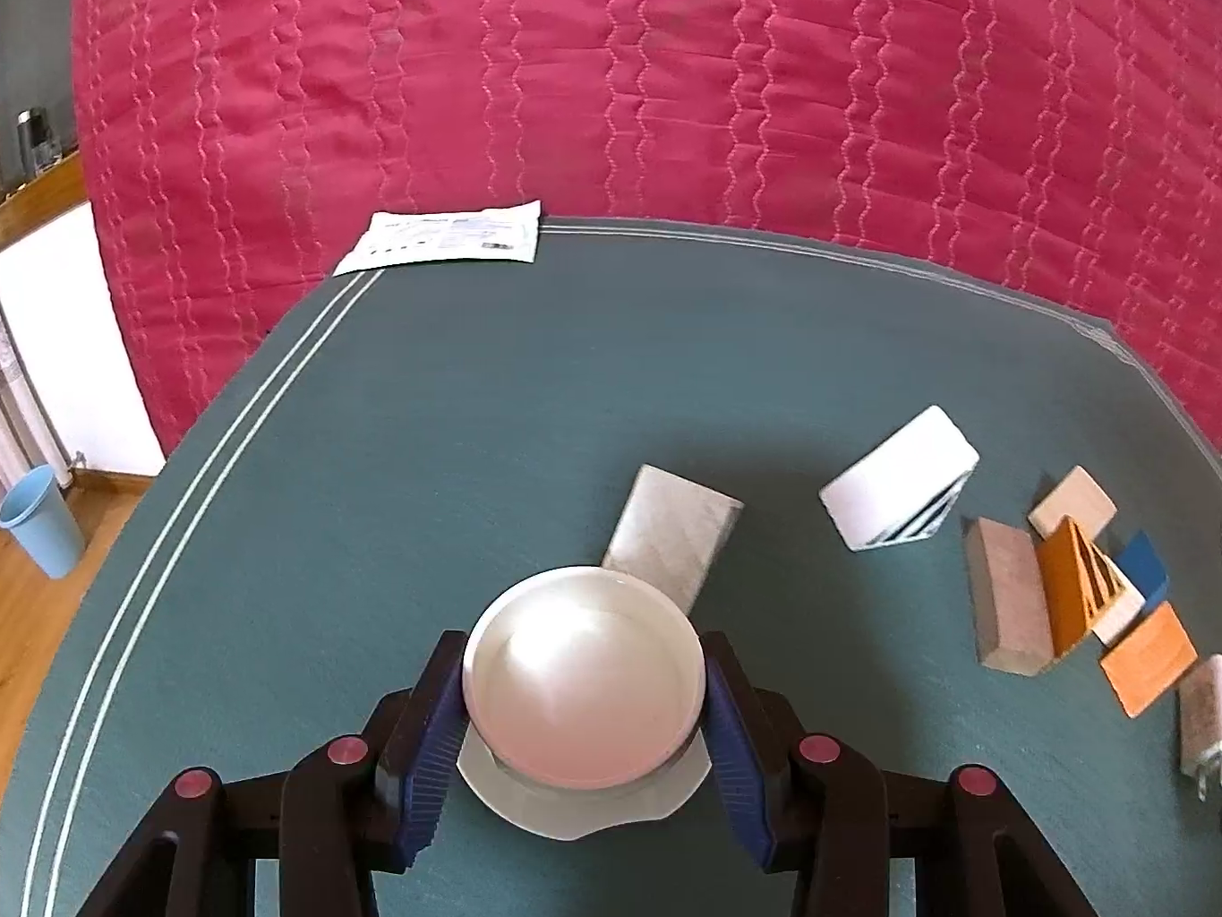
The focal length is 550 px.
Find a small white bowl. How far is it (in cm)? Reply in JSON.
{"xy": [582, 664], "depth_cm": 10.3}
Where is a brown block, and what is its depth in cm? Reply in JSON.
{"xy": [1010, 607], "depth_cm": 14.7}
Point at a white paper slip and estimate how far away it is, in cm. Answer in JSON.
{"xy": [507, 231], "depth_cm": 37.8}
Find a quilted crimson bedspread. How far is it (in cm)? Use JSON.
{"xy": [617, 54], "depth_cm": 33.1}
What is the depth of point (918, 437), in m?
0.18
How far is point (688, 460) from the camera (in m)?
0.21
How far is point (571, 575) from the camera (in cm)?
11.2
